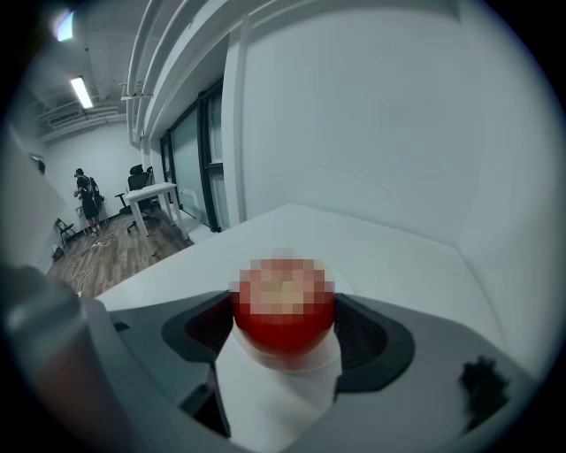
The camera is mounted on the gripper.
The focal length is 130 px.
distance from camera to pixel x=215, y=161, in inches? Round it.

52

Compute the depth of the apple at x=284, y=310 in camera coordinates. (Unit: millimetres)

66

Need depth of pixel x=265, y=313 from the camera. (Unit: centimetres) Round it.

7

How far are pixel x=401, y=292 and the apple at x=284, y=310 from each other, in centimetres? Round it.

20

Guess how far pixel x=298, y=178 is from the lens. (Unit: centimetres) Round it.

49

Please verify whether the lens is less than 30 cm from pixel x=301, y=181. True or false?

False.

